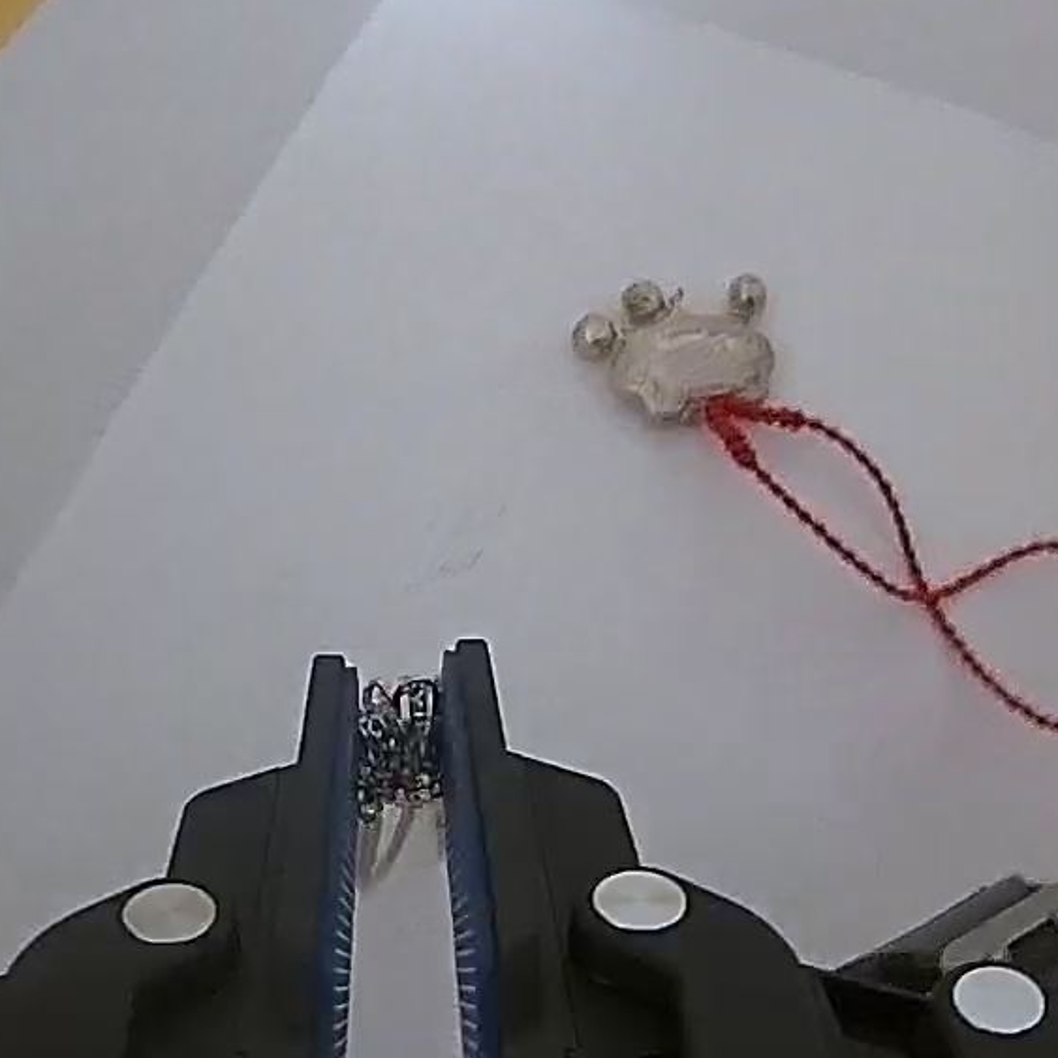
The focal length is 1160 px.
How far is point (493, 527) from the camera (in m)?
0.211
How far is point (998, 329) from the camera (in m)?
0.232
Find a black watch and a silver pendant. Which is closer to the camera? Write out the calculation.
Black watch: at (1038, 938), depth ≈ 12.2 cm
Silver pendant: at (675, 356), depth ≈ 22.6 cm
Depths: 12.2 < 22.6
Closer: black watch
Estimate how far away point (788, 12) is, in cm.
26.5
